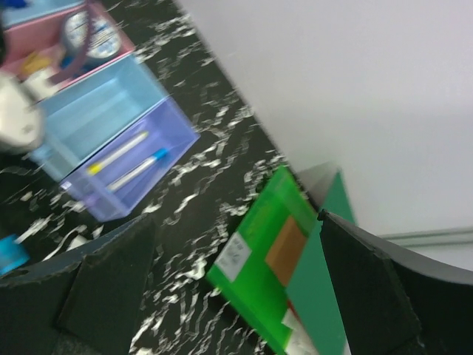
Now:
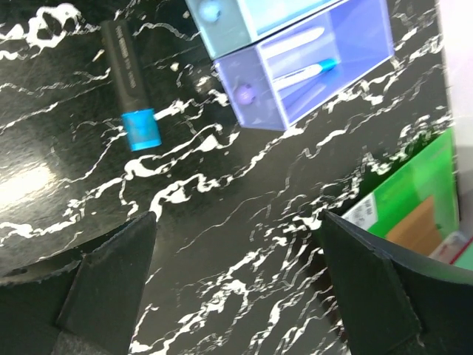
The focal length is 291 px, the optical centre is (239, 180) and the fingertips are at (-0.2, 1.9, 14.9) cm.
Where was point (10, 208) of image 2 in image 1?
out of view
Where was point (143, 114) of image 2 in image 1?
[3, 243]
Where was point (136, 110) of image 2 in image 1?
out of view
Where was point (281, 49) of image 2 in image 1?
[111, 159]
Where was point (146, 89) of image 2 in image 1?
[5, 221]
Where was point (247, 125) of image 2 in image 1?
[105, 219]
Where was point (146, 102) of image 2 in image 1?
[5, 232]
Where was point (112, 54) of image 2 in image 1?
out of view
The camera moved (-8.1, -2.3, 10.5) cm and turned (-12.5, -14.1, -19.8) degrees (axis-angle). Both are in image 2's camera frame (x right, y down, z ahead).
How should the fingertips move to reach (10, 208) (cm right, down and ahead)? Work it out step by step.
Same point in image 1: out of view, so can't triangulate
Depth by eye: about 22.6 cm
Right of the camera: about -18.1 cm
Down from the camera: about 2.2 cm
From the fingertips = (right, down, depth) - fingertips = (-18.1, 2.2, 22.6) - (-0.2, 1.9, 14.9) = (-17.9, 0.3, 7.7) cm
Is that point where the fingertips would close? no
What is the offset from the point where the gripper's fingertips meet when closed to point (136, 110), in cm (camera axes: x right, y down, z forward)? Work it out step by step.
Same point in image 1: out of view, so can't triangulate
Depth by eye: about 24.4 cm
Right of the camera = (x - centre x) * depth / focal length = (136 - 239) * 24.4 / 291 = -8.6 cm
Down from the camera = (y - centre y) * depth / focal length = (110 - 180) * 24.4 / 291 = -5.9 cm
From the fingertips = (right, down, depth) - fingertips = (-8.6, -5.9, 24.4) - (-0.2, 1.9, 14.9) = (-8.4, -7.8, 9.5) cm
Is that point where the fingertips would close? no
